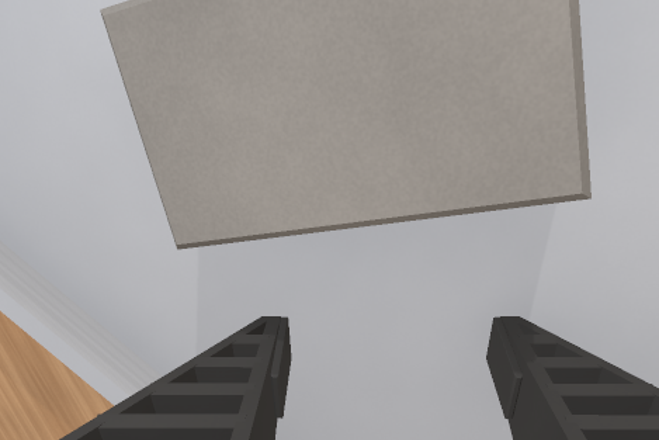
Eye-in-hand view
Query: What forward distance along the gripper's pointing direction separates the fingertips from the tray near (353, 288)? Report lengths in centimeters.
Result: 1.5 cm
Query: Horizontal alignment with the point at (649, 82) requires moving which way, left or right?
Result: Right
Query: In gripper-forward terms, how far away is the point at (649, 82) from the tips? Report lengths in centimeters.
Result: 0.9 cm
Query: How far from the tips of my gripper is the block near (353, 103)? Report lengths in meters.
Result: 0.065 m
